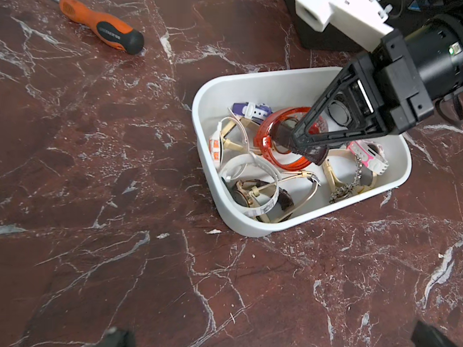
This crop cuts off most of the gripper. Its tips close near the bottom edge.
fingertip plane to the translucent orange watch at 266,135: 9 inches
